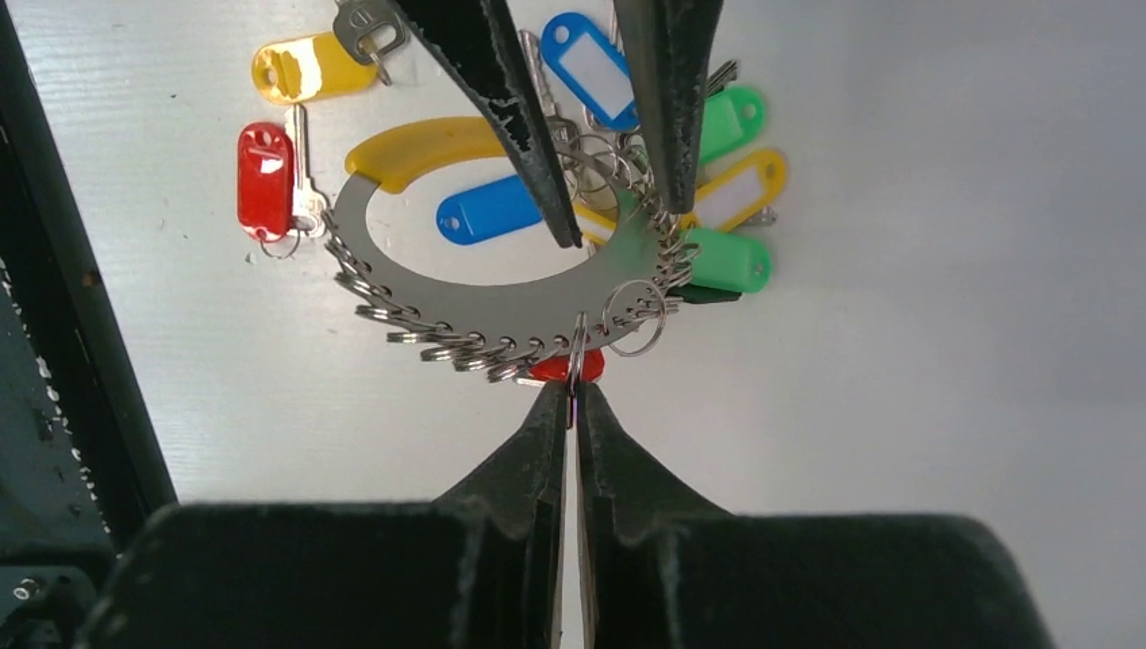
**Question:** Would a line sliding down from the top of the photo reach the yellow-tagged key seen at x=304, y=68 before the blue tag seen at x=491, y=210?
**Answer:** yes

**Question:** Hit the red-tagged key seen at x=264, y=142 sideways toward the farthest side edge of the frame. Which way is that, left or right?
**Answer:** right

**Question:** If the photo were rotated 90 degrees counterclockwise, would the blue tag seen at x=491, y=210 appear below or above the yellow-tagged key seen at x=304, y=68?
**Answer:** above

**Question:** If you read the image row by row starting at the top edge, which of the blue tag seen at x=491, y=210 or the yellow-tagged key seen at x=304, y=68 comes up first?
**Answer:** the yellow-tagged key

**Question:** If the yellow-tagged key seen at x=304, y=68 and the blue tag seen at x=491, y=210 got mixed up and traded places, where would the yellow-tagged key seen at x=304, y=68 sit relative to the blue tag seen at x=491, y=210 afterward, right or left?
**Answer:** right

